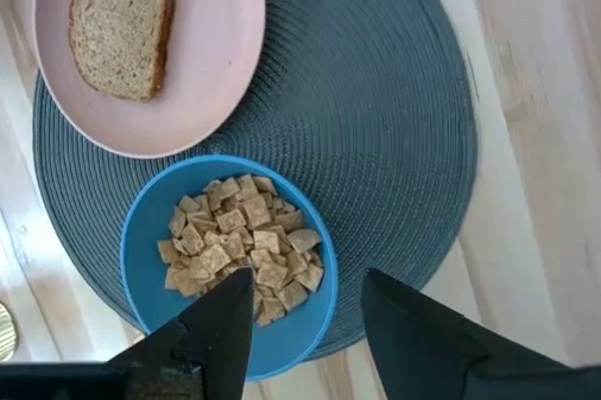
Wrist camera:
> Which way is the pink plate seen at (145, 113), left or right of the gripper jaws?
left
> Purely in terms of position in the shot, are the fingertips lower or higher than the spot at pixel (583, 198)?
lower
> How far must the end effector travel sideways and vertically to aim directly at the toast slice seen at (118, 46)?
13.0 cm to the left and 7.8 cm up
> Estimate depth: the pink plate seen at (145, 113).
~31.1 cm
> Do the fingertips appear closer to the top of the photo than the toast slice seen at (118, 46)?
no
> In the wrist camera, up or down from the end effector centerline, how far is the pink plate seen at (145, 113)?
2.9 cm up
